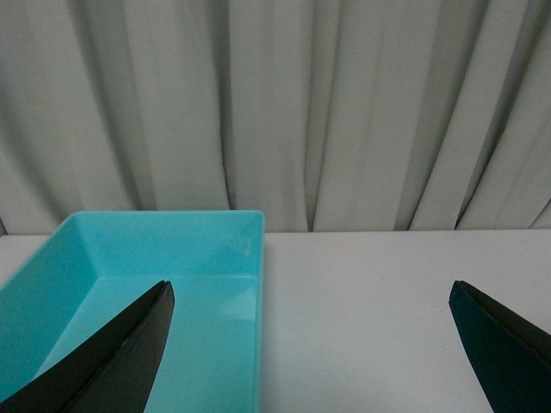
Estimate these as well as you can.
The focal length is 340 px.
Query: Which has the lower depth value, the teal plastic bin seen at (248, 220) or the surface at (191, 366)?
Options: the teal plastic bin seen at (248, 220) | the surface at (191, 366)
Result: the surface at (191, 366)
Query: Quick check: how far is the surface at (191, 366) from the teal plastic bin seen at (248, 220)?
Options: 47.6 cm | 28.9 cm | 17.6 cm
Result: 17.6 cm
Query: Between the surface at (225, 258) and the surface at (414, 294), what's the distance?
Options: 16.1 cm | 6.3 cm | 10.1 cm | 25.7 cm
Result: 25.7 cm
